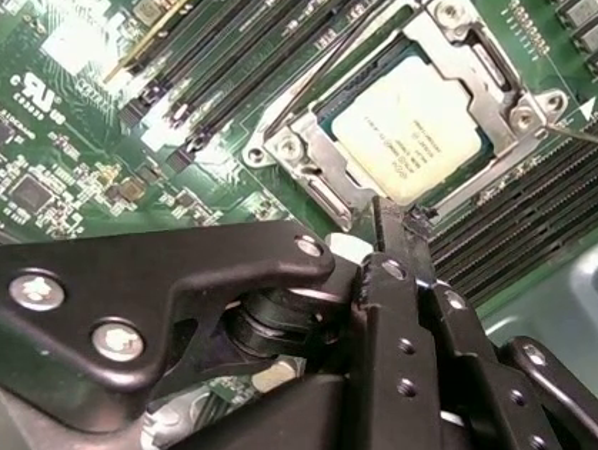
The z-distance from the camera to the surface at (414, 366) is 3.5in.
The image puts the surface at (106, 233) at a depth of 9.0in.
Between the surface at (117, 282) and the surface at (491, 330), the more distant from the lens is the surface at (491, 330).
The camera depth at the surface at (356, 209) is 8.4in.
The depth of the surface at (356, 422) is 2.9in.
